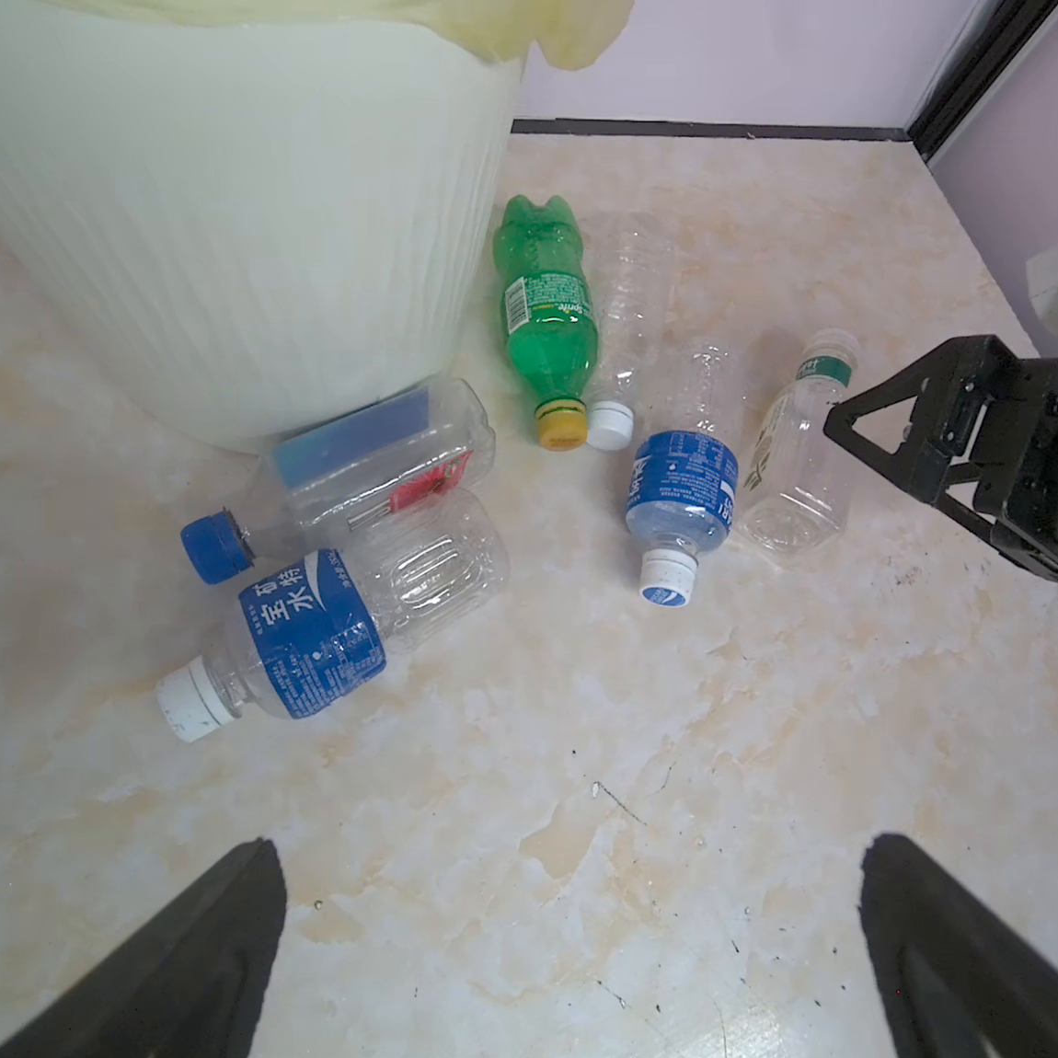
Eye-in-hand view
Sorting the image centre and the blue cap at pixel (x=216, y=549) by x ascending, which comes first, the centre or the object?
the object
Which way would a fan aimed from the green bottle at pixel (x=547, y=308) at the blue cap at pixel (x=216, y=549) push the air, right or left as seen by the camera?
left
